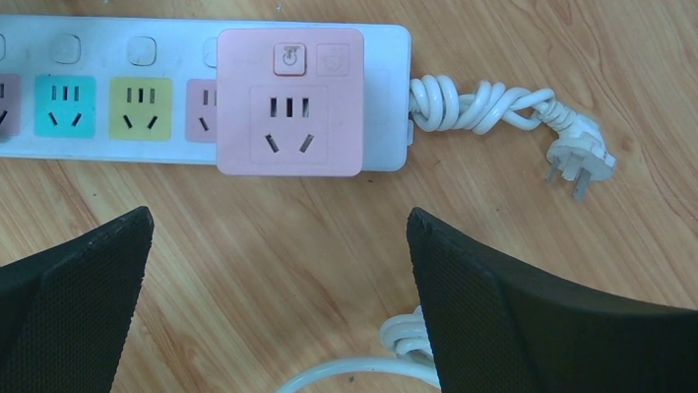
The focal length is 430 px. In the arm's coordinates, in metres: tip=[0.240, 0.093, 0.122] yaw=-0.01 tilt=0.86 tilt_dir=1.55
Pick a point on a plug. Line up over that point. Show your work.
Plug: pixel (579, 156)
Where the gripper would land: (283, 191)
Error right in the picture ≈ 0.162 m
Error up in the picture ≈ 0.023 m
Picture right, in the arm's axes = (cos(yaw), sin(yaw)) = (cos(-0.01), sin(-0.01)) = (1.000, -0.010)
Picture up, in the arm's axes = (-sin(yaw), cos(yaw)) = (0.010, 1.000)
Move = error right · picture right + error up · picture up = 0.162 · (1.000, -0.010) + 0.023 · (0.010, 1.000) = (0.162, 0.021) m
Goal = tip + move = (0.240, 0.093) + (0.162, 0.021) = (0.402, 0.114) m
Length of the move = √(0.162² + 0.021²) = 0.163 m
Already lined up (within 0.02 m)? 0.163 ≥ 0.02, so no
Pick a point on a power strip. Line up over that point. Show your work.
Power strip: pixel (28, 79)
Where the gripper would land: (283, 191)
Error right in the picture ≈ -0.139 m
Error up in the picture ≈ 0.063 m
Picture right, in the arm's axes = (cos(yaw), sin(yaw)) = (cos(-0.01), sin(-0.01)) = (1.000, -0.010)
Picture up, in the arm's axes = (-sin(yaw), cos(yaw)) = (0.010, 1.000)
Move = error right · picture right + error up · picture up = -0.139 · (1.000, -0.010) + 0.063 · (0.010, 1.000) = (-0.138, 0.064) m
Goal = tip + move = (0.240, 0.093) + (-0.138, 0.064) = (0.102, 0.157) m
Length of the move = √((-0.138)² + 0.064²) = 0.152 m
Already lined up (within 0.02 m)? 0.152 ≥ 0.02, so no
